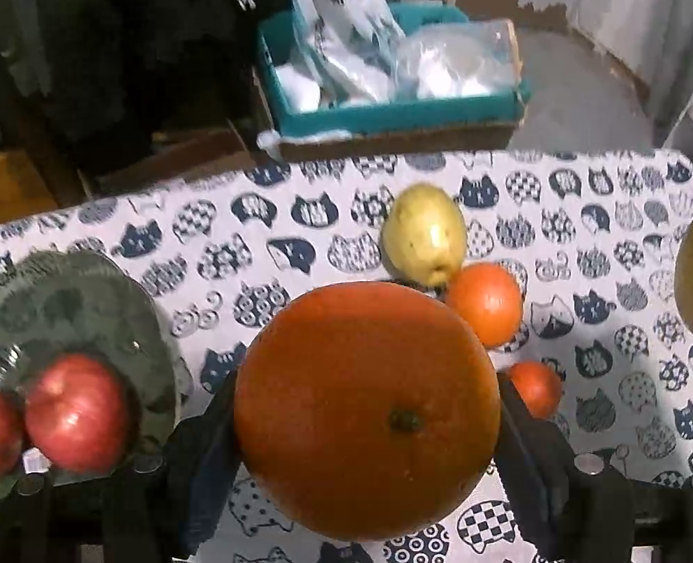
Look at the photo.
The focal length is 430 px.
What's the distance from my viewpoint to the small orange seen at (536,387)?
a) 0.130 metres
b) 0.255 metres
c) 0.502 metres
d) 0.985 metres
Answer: b
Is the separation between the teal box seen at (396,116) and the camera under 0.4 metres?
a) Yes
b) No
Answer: b
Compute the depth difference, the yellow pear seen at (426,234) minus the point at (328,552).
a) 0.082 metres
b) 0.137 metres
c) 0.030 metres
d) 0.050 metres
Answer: a
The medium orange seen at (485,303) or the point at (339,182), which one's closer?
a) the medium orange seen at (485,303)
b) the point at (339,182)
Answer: a
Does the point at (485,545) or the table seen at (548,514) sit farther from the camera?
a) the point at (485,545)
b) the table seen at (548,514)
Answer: a
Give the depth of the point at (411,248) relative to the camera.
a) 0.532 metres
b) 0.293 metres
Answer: b
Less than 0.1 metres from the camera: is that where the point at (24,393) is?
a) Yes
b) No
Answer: b
